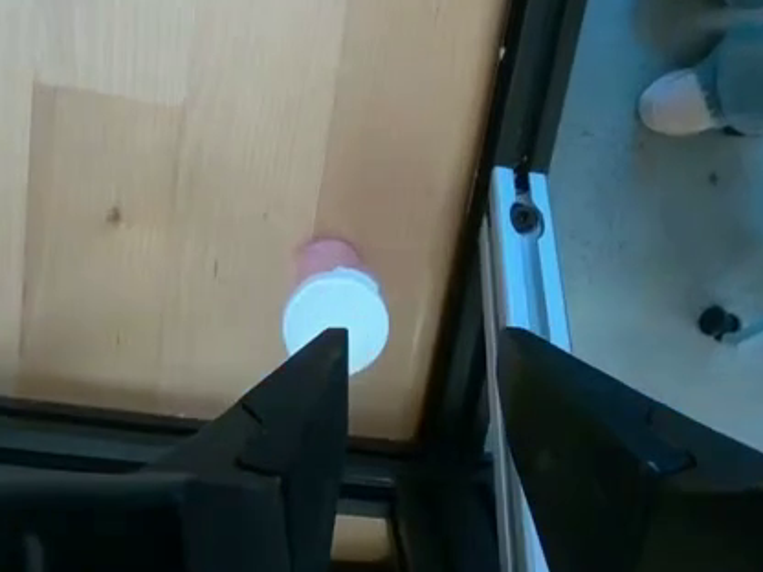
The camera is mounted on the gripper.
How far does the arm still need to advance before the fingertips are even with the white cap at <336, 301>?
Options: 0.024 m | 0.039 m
0.039 m
